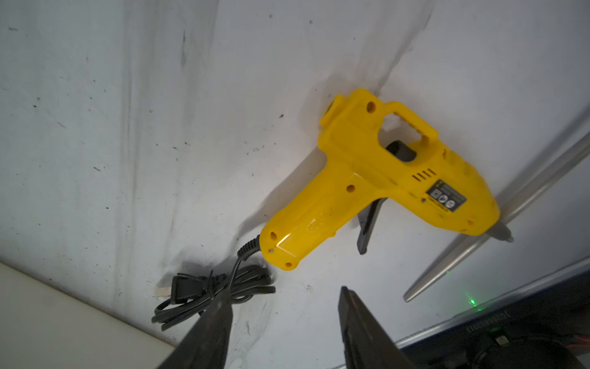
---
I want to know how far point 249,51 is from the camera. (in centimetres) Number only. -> 11.1
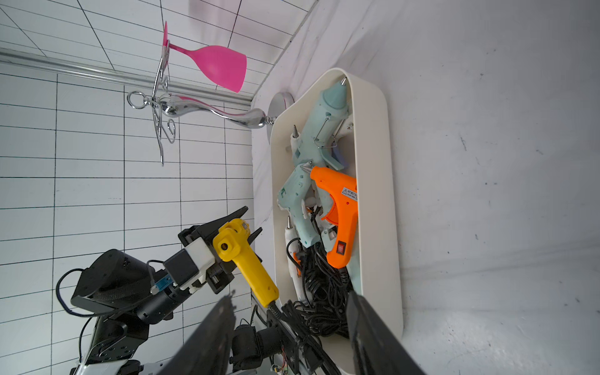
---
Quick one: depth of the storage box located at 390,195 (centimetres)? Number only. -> 27.1
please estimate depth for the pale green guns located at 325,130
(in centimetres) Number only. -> 30.2
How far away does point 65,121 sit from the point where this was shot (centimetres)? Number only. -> 66.3
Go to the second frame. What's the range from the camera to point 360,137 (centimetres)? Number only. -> 24.0
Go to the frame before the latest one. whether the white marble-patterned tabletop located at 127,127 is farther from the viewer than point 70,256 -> no
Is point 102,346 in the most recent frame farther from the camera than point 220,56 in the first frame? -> yes
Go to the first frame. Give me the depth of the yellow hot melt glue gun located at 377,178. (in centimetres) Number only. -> 10.1
